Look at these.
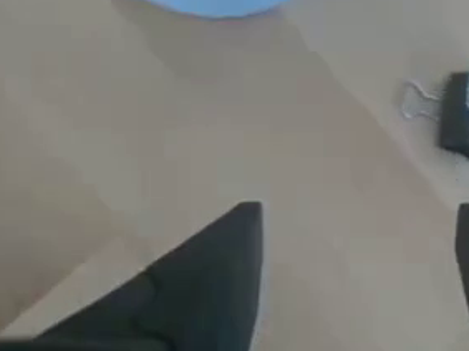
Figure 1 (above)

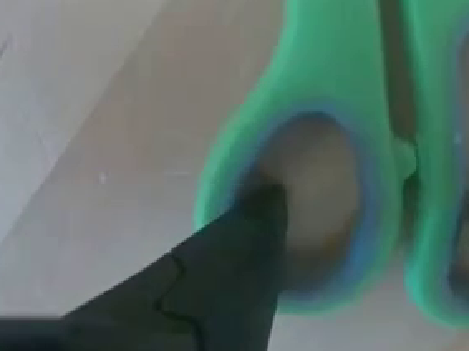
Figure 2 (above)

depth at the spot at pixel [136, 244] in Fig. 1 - 18 cm
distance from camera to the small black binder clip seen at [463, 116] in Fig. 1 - 20 cm
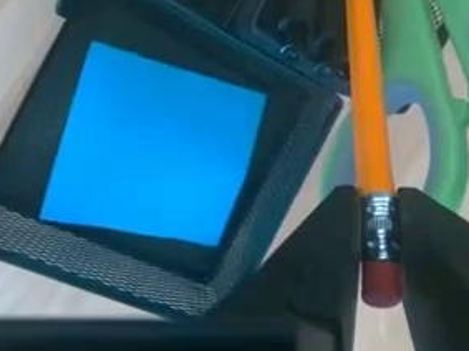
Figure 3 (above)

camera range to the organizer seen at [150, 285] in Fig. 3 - 23 cm
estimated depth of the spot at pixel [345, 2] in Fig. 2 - 9 cm
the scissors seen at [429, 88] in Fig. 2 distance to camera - 10 cm
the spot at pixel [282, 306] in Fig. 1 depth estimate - 18 cm
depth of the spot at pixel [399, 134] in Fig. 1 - 20 cm
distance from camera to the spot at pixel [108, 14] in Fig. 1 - 19 cm
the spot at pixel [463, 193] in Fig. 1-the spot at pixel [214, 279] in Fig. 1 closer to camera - the spot at pixel [214, 279] in Fig. 1
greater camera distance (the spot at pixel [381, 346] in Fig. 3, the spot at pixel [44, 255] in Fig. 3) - the spot at pixel [381, 346] in Fig. 3
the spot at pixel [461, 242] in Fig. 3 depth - 8 cm
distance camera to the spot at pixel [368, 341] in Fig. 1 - 19 cm
